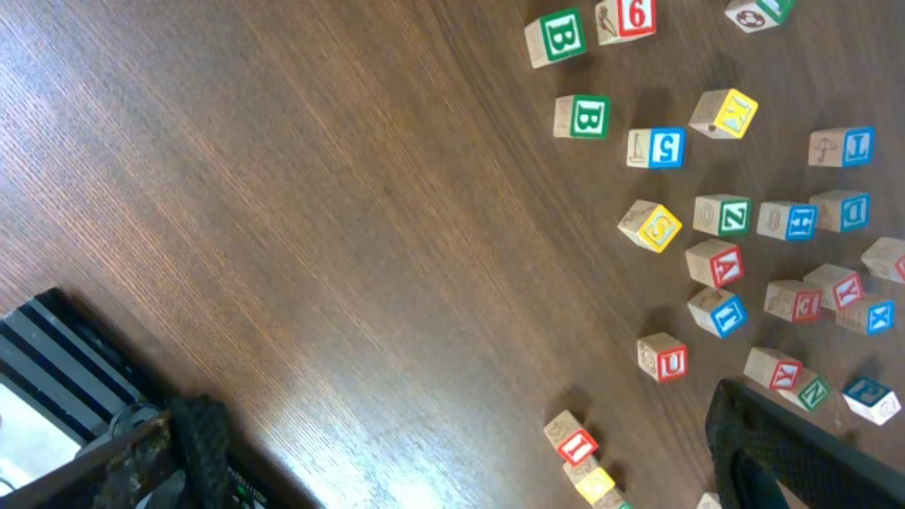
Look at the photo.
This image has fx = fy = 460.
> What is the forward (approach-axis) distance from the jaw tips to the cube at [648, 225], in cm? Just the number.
27.4
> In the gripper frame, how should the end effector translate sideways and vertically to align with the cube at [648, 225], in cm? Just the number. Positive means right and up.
15.8, -6.9
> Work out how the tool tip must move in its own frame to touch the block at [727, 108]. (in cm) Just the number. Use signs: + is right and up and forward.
21.6, 1.9, 30.5
